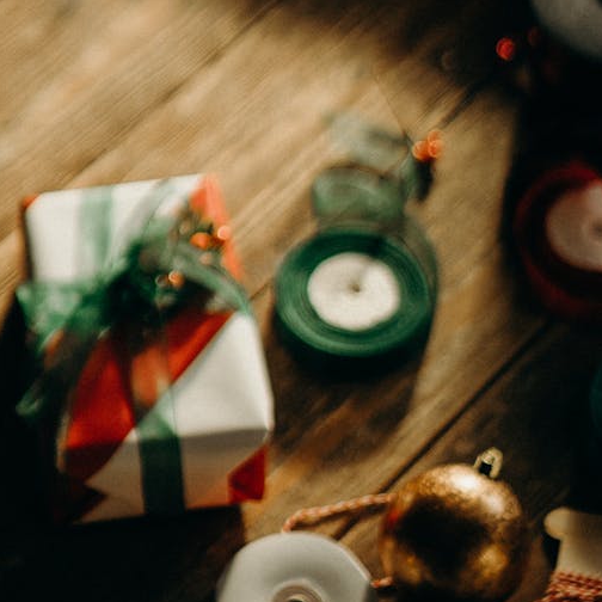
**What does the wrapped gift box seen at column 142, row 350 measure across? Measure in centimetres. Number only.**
10.4

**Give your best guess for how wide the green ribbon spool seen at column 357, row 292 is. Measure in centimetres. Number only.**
8.0

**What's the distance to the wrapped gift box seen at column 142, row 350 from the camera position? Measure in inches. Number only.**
38.8

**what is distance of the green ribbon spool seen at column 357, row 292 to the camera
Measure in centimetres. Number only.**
103.6

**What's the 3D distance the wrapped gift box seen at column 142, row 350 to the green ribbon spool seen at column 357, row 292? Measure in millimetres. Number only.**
116

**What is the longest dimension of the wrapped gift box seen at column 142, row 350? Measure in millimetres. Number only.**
152

